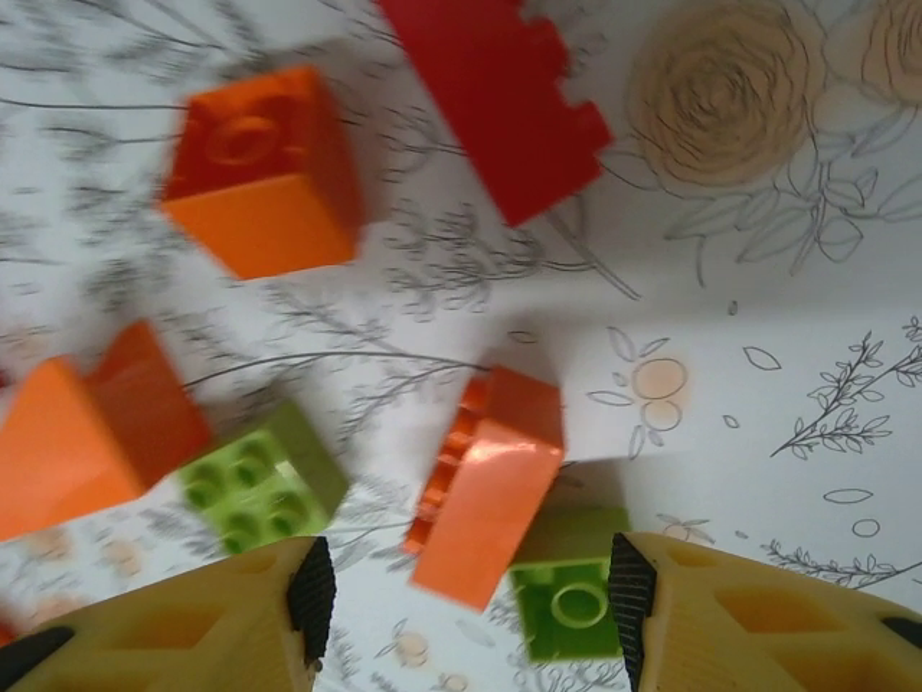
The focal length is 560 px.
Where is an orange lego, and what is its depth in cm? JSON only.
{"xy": [264, 180], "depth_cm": 10.5}
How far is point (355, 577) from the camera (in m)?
0.172
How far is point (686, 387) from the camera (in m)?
0.140
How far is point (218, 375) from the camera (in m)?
0.156
